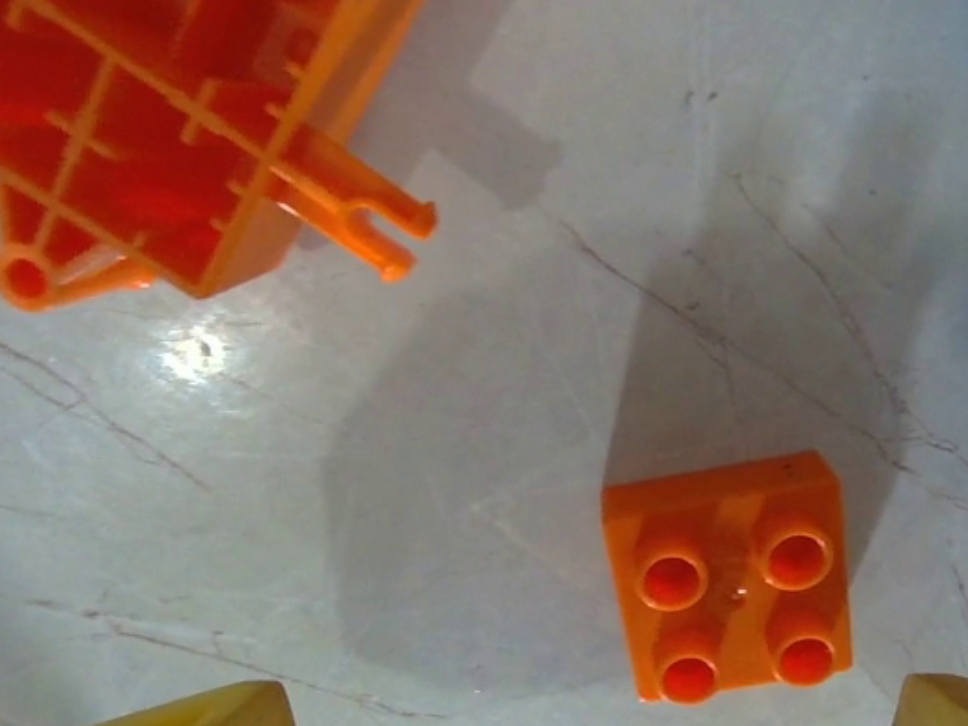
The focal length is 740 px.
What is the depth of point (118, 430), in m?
0.102
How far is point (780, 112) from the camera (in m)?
0.086
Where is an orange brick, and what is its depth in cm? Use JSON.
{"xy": [728, 557], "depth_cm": 9.7}
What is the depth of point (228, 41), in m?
0.074
